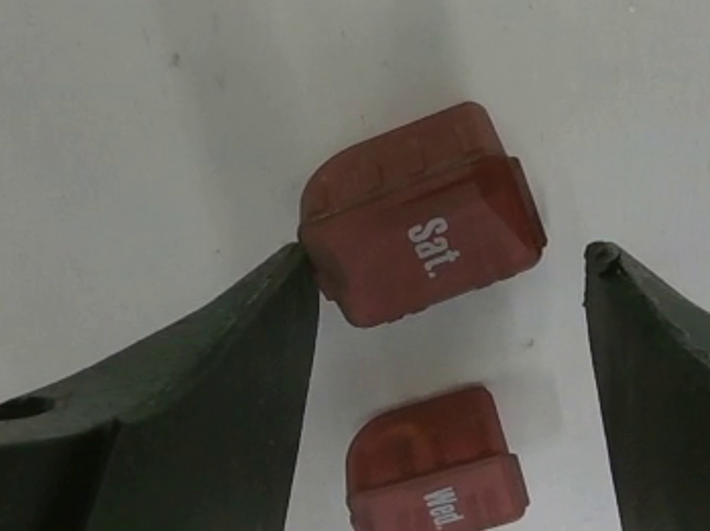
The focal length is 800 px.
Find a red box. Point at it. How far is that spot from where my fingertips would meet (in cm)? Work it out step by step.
Where the fingertips would meet: pixel (451, 257), depth ≈ 14.9 cm
Red box: pixel (418, 216), depth ≈ 13.1 cm
Ahead = object depth − fingertip depth = 13.1 − 14.9 = -1.8 cm
Right of the fingertips ≈ -0.5 cm
Down from the fingertips ≈ -0.9 cm
Total distance = √(ahead² + right² + down²) = √((-1.8)² + (-0.5)² + (-0.9)²) = 2.1 cm
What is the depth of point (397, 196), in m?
0.132
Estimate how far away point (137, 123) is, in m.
0.140
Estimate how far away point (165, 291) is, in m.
0.161
